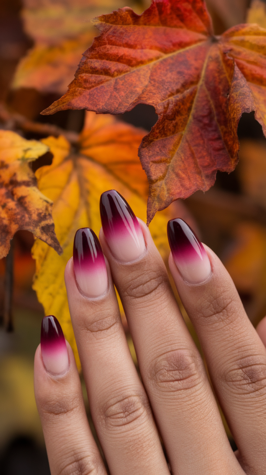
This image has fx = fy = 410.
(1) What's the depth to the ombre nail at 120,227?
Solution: Approx. 0.132 m.
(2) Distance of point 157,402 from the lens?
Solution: Approx. 0.150 m.
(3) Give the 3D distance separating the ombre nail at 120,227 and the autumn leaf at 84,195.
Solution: Approx. 0.017 m.
